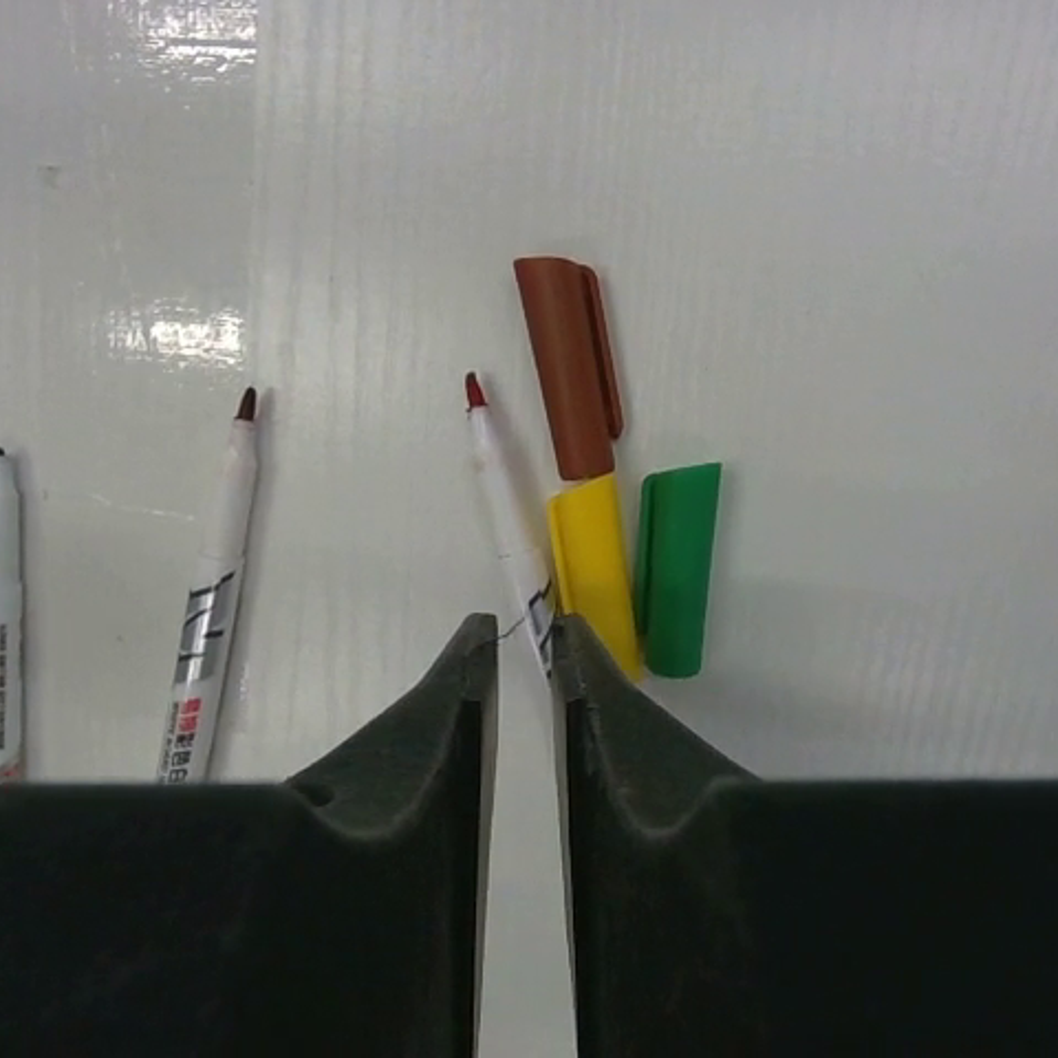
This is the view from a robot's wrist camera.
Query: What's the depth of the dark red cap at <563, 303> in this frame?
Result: 15.6 cm or so.
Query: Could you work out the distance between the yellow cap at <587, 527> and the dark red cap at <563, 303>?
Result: I get 4.2 cm.
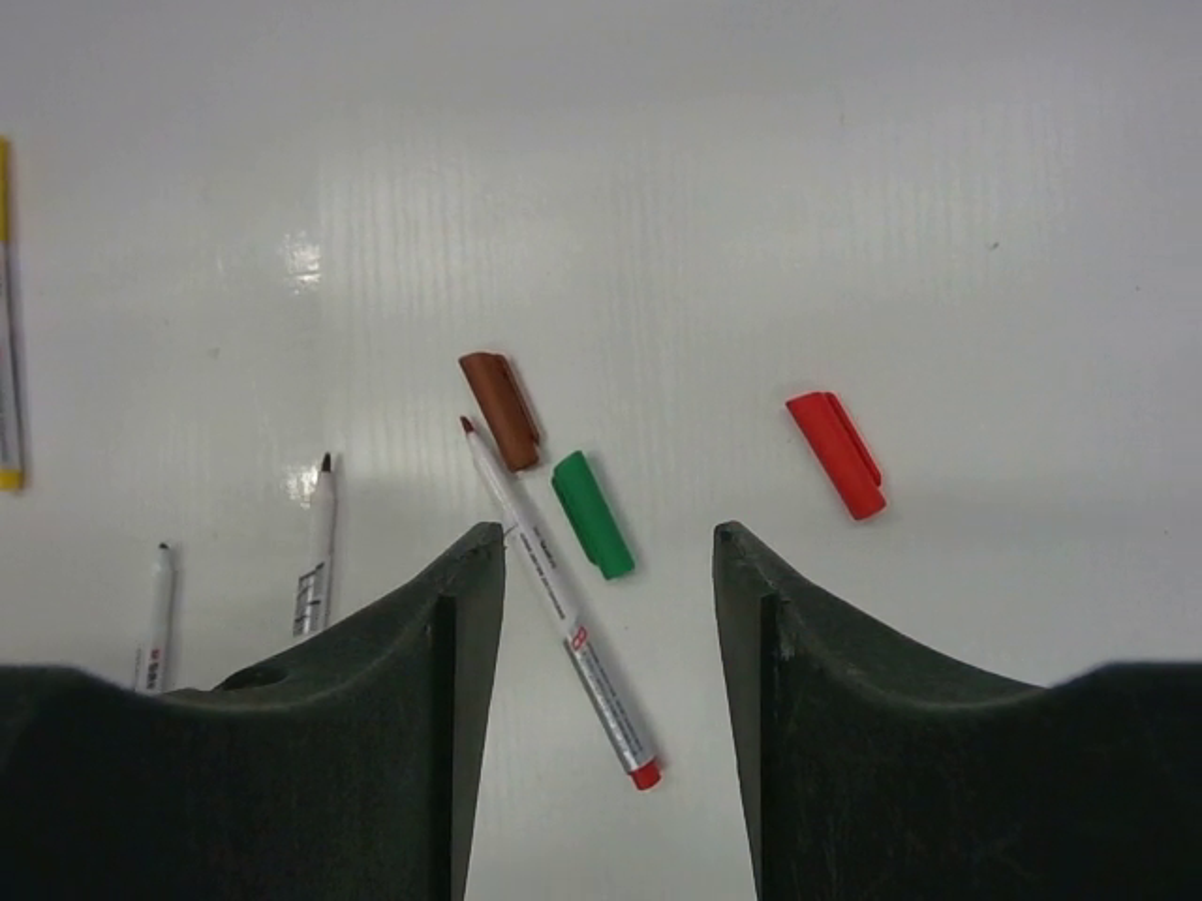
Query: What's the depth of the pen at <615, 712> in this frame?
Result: 23.5 cm or so.
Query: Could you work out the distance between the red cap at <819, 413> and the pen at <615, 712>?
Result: I get 11.4 cm.
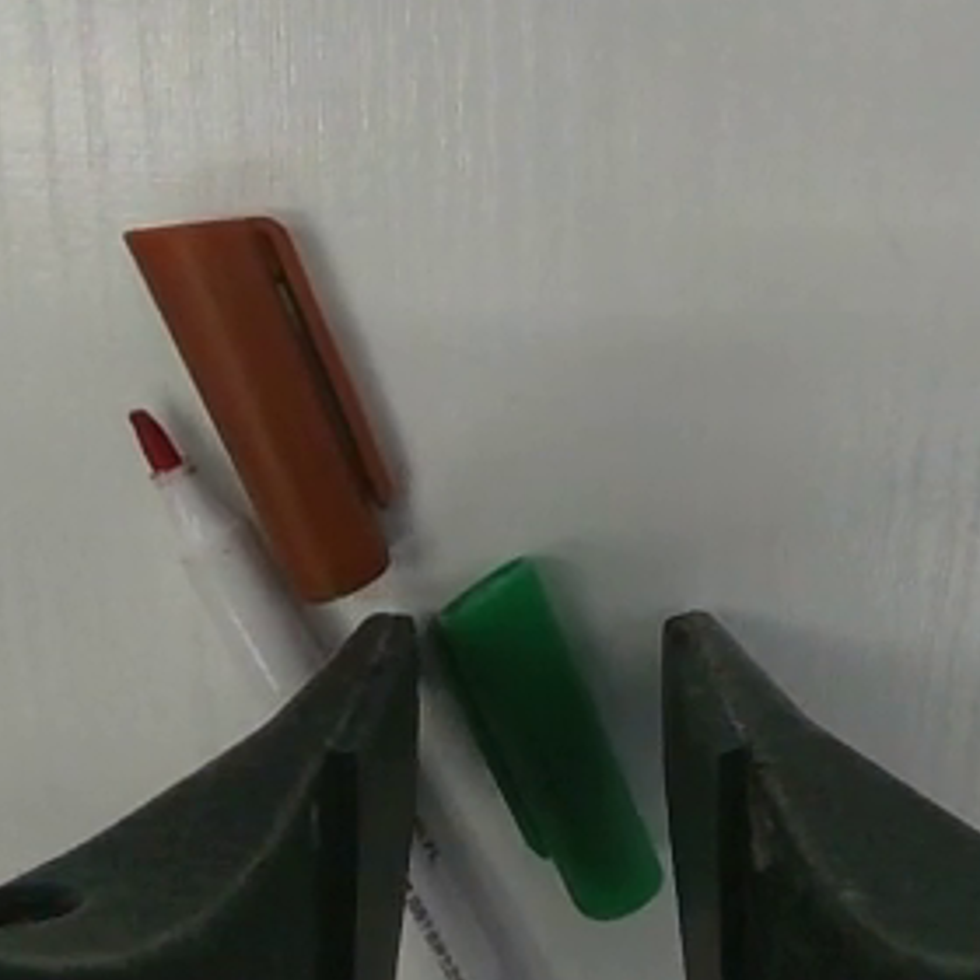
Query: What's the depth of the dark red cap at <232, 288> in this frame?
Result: 13.3 cm or so.
